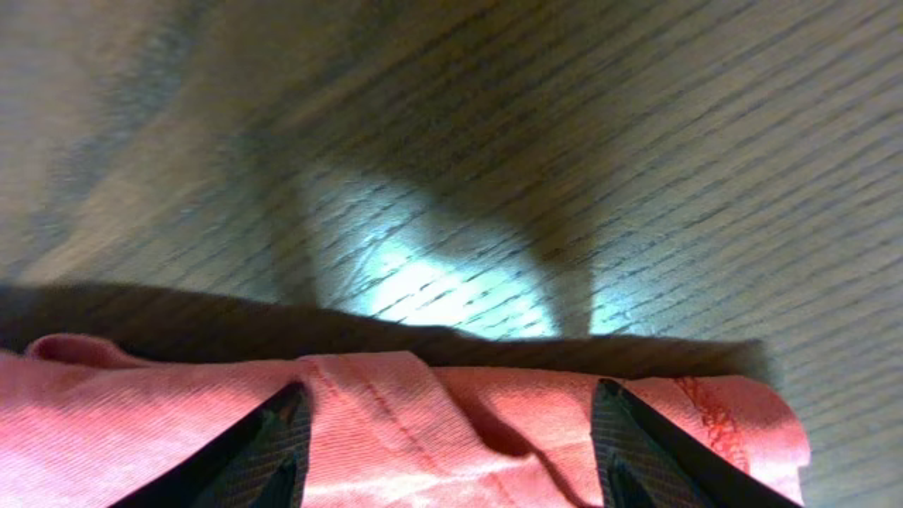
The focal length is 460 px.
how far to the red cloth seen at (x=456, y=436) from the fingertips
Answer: around 0.4 centimetres
